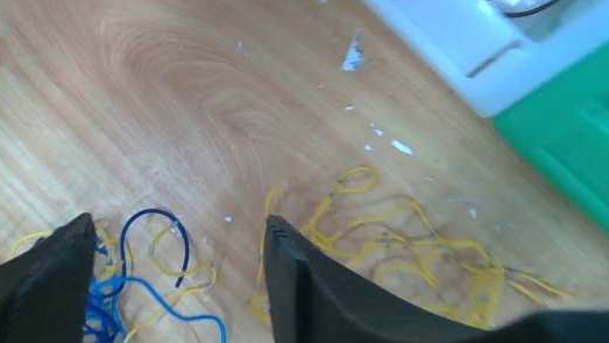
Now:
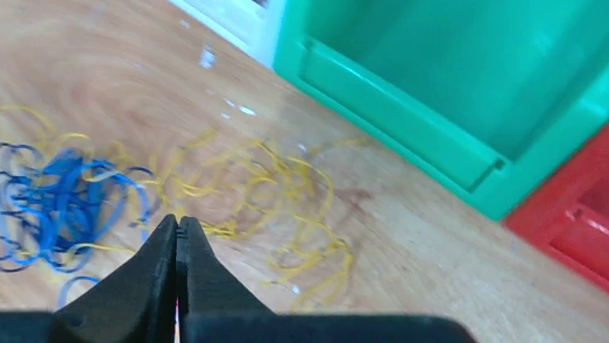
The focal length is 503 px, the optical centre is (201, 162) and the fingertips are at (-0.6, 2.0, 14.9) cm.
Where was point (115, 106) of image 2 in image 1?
[198, 97]
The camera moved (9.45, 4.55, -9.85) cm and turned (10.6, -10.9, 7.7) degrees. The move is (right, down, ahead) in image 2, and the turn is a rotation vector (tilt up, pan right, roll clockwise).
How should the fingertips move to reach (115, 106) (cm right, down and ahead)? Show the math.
Same point in image 1: (198, 97)
Lens distortion: small
With the camera's turn undone = (198, 97) rotated by (-10.6, 10.9, -7.7) degrees = (292, 185)
Parallax in x = 292 - 115 = 177 px
Pixels from centre = 292 - 201 = 91 px
Depth = (focal length · move right - pixels from centre · move ahead) / parallax = (503 · 9.45 - 91 · (-9.85)) / 177 = (4753.35 - (-896.35)) / 177 = 5649.7 / 177 = 31.9 cm
Right of the camera = (x - centre x) · depth / focal length = (115 - 201) · 31.9 / 503 = -5.5 cm
Down from the camera = (y - centre y) · depth / focal length = (106 - 162) · 31.9 / 503 = -3.6 cm
From the fingertips = (right, down, depth) - fingertips = (-5.5, -3.6, 31.9) - (-0.6, 2.0, 14.9) = (-4.9, -5.6, 17.0) cm
Between the fingers? no
